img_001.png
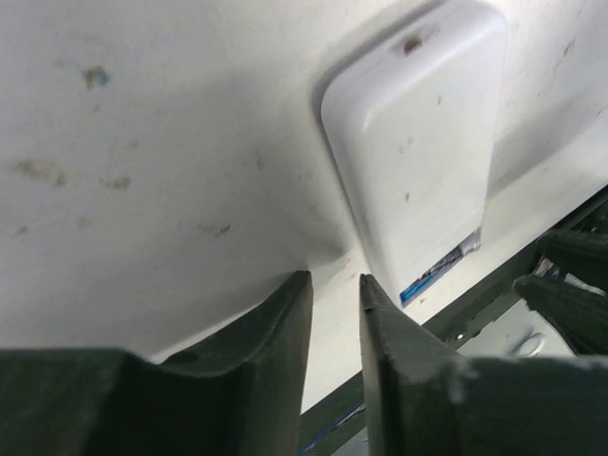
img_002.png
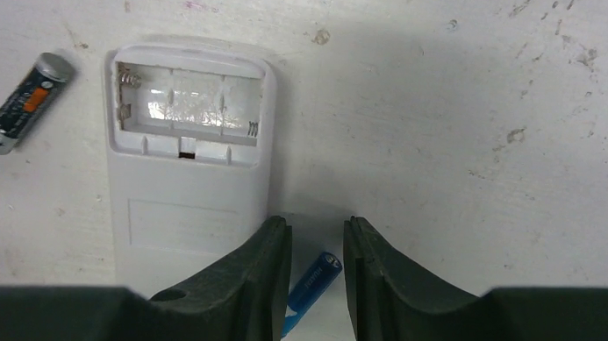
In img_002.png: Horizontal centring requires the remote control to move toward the right.
